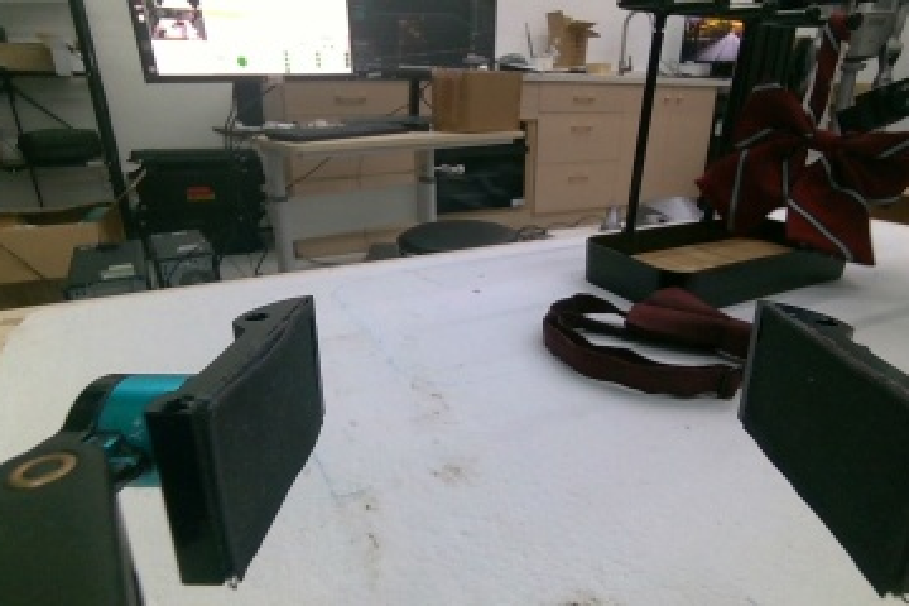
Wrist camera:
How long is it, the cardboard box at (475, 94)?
It's 26.4 centimetres long.
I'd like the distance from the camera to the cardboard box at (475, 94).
161.6 centimetres.
